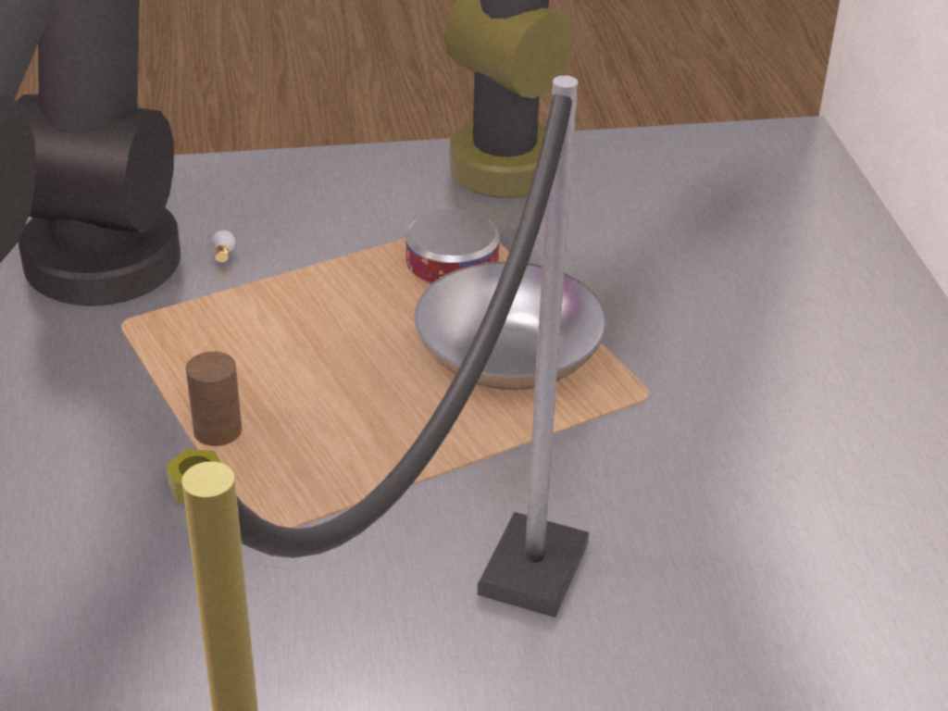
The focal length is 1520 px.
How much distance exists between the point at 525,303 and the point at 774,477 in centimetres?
27.5

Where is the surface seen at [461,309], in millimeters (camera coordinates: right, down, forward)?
(-11, -40, 1315)

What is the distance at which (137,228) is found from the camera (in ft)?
4.296

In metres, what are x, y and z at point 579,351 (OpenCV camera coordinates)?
(0.088, -0.003, 1.275)

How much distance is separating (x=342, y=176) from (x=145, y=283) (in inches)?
10.35

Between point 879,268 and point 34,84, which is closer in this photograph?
point 879,268

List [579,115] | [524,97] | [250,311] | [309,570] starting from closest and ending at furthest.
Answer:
[309,570], [250,311], [524,97], [579,115]

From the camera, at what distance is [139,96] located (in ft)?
11.583

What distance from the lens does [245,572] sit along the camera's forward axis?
3.582 ft

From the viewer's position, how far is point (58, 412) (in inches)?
48.28

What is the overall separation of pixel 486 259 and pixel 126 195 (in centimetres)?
31.8

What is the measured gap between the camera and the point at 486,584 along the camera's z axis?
3.505 ft

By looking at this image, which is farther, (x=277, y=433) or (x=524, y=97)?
(x=524, y=97)

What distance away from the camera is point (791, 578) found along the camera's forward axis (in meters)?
1.099

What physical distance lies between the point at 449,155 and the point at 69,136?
0.421m

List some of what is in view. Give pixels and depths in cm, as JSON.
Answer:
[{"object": "bulb", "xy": [222, 244], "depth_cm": 139.1}, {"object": "bowl", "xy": [516, 347], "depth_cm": 129.6}]

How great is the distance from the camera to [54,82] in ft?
4.166

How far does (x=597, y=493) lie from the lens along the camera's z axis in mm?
1164
